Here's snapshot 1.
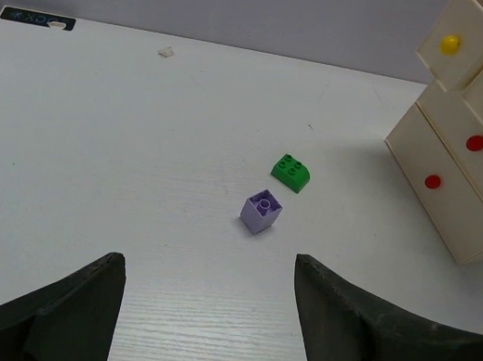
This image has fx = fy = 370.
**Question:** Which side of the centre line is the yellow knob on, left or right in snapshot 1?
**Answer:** Right

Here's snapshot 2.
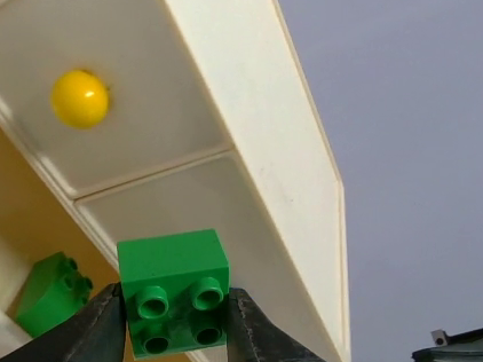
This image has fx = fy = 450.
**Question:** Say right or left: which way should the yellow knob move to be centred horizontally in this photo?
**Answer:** Right

